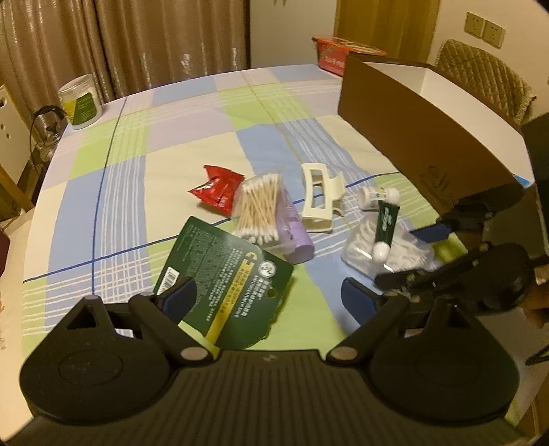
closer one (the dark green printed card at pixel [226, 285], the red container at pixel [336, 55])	the dark green printed card
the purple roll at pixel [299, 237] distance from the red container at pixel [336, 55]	52 cm
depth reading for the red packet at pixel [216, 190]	27 cm
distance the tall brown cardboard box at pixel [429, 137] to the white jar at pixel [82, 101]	60 cm
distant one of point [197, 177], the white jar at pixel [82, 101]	the white jar at pixel [82, 101]
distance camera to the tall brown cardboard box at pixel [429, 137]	26 cm
